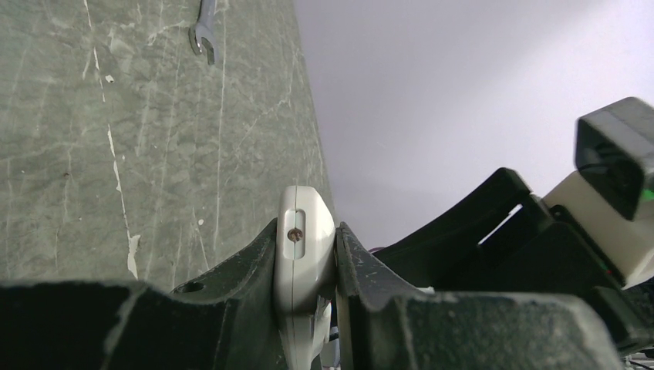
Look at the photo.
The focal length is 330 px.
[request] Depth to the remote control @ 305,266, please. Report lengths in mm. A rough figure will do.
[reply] Approx. 107mm
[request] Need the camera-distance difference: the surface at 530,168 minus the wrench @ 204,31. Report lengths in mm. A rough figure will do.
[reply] Approx. 358mm
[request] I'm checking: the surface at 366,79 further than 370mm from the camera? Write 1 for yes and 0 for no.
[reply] 1
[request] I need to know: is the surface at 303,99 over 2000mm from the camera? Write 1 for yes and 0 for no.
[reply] 0
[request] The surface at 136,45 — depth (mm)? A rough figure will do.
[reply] Approx. 285mm
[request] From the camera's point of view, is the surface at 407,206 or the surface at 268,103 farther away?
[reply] The surface at 407,206
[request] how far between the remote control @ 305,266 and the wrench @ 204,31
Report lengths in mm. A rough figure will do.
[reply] Approx. 367mm
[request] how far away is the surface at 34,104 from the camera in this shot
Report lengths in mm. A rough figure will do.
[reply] Approx. 196mm
